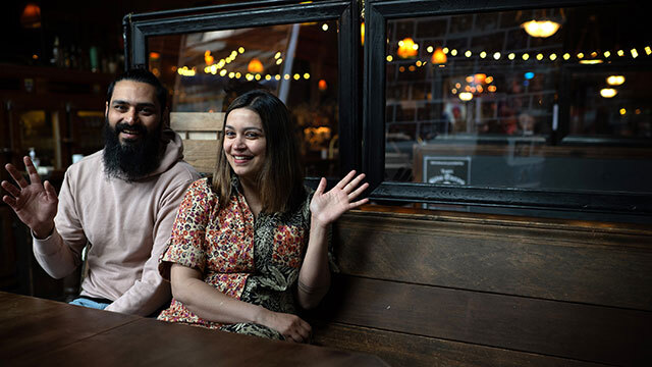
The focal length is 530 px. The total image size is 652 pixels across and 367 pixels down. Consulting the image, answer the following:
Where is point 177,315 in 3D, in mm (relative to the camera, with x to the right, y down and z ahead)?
(-474, 421, 1701)

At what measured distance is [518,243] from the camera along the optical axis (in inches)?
62.2

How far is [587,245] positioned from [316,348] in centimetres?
88

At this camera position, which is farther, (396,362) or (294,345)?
(396,362)

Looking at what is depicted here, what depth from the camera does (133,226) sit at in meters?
2.02

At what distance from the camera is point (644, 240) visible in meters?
1.46

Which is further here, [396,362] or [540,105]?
[540,105]

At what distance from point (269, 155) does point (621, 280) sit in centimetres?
111

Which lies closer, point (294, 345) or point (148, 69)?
point (294, 345)

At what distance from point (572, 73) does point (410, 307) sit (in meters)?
4.37

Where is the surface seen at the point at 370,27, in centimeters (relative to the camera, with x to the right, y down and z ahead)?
(15, -53, 182)

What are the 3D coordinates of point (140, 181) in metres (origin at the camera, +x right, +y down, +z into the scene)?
(-0.72, -0.01, 2.08)

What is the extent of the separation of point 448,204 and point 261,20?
0.99 m

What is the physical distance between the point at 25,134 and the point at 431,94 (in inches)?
175

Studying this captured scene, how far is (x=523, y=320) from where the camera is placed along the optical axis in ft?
5.17

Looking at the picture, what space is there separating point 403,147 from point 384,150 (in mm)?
1966

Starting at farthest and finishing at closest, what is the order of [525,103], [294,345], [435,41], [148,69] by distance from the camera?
[525,103], [435,41], [148,69], [294,345]

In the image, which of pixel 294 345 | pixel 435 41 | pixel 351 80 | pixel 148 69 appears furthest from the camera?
pixel 435 41

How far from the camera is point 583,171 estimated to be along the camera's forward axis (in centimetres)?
443

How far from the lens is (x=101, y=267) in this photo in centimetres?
206

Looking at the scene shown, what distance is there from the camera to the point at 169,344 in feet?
3.63

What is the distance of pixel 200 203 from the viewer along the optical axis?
1.70 metres

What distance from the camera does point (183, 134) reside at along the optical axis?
2.43 metres
